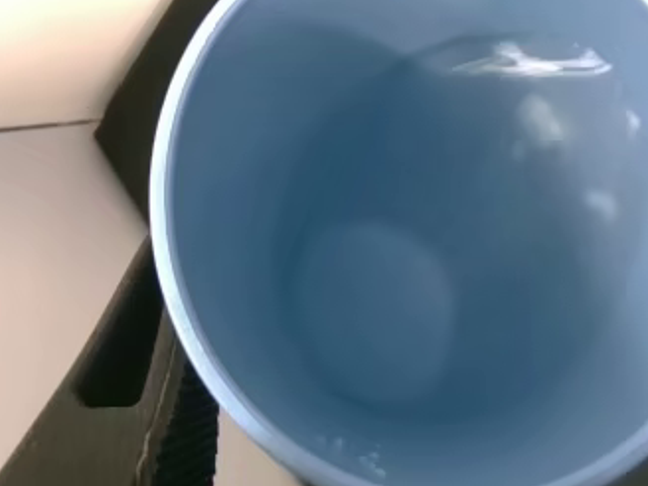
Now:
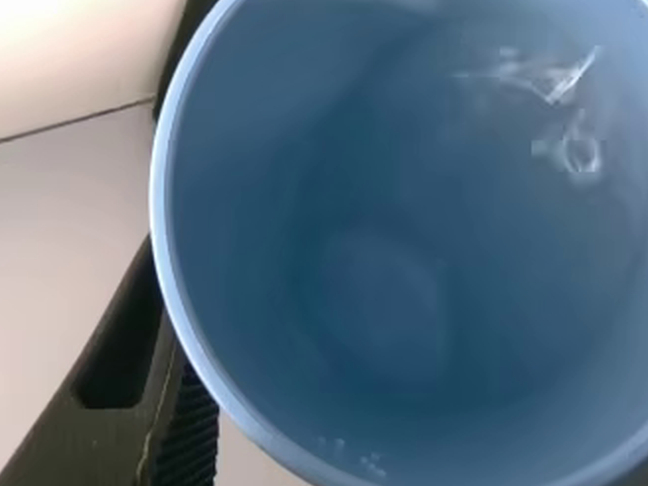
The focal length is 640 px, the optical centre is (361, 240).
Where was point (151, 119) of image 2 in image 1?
[94, 138]
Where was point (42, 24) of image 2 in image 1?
[7, 23]
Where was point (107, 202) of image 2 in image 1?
[37, 216]
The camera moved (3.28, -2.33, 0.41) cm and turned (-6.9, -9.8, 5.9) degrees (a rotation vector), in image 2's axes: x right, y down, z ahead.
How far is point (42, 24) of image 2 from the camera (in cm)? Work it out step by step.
Same point in image 1: (7, 23)
Lens distortion: small
With the camera's turn undone = (7, 23) rotated by (6.9, 9.8, -5.9) degrees = (104, -14)
Parallax in x = 104 − 42 = 62 px
Pixels from centre = 104 − 361 = -257 px
Depth = (focal length × move right − pixels from centre × move ahead) ÷ parallax = (640 × 3.28 − (-257) × 0.41) ÷ 62 = (2099.2 − (-105.37)) ÷ 62 = 2204.57 ÷ 62 = 35.6 cm
